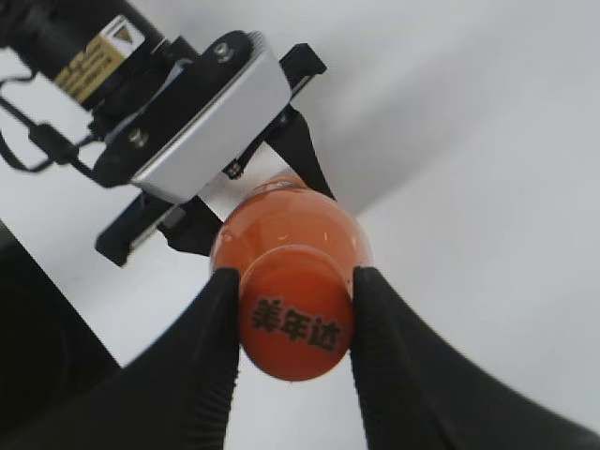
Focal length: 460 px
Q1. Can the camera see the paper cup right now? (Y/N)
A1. N.

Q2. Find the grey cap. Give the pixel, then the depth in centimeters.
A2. Not found.

